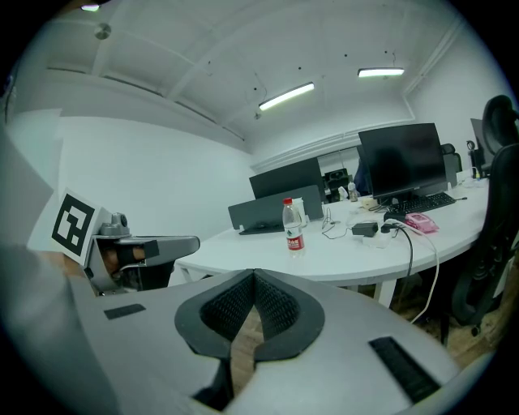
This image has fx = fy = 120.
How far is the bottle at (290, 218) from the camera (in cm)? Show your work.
Real size ≈ 20.0 cm
Opposite edges: (287, 198), (297, 250)
Size in the image = √((297 - 287)² + (250 - 198)²) = 53 px
Distance from the camera = focal length · real size / size in the image = 120 · 20.0 / 53 = 45.3 cm
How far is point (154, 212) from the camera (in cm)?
128.4
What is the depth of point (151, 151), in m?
1.321
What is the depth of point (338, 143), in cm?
265.8
